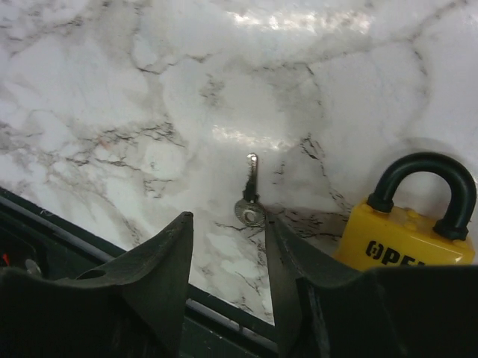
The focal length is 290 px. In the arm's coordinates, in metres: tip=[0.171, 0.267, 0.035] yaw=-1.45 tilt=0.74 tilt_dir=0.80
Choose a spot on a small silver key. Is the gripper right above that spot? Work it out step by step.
Small silver key: pixel (249, 212)
Going straight down, the gripper lands at: (250, 203)
Error right in the image ≈ -0.001 m
Error up in the image ≈ -0.006 m
Image right, in the arm's axes = (cos(yaw), sin(yaw)) = (cos(-1.45), sin(-1.45)) = (0.121, -0.993)
Image up, in the arm's axes = (-sin(yaw), cos(yaw)) = (0.993, 0.121)
Move = error right × image right + error up × image up = -0.001 × (0.121, -0.993) + (-0.006) × (0.993, 0.121) = (-0.006, 0.000) m
Goal = tip + move = (0.171, 0.267) + (-0.006, 0.000) = (0.165, 0.267) m
Length of the move = √((-0.006)² + 0.000²) = 0.006 m
Lined up (within 0.02 m)? 0.006 < 0.02, so yes
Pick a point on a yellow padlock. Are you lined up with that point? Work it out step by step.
Yellow padlock: pixel (385, 234)
Going straight down, the gripper lands at: (250, 203)
Error right in the image ≈ 0.072 m
Error up in the image ≈ 0.009 m, ignoring height (the point only appears below the landing spot because of the viewpoint)
Image right, in the arm's axes = (cos(yaw), sin(yaw)) = (cos(-1.45), sin(-1.45)) = (0.121, -0.993)
Image up, in the arm's axes = (-sin(yaw), cos(yaw)) = (0.993, 0.121)
Move = error right × image right + error up × image up = 0.072 × (0.121, -0.993) + 0.009 × (0.993, 0.121) = (0.018, -0.070) m
Goal = tip + move = (0.171, 0.267) + (0.018, -0.070) = (0.189, 0.197) m
Length of the move = √(0.018² + (-0.070)²) = 0.072 m
Lined up (within 0.02 m)? 0.072 ≥ 0.02, so no
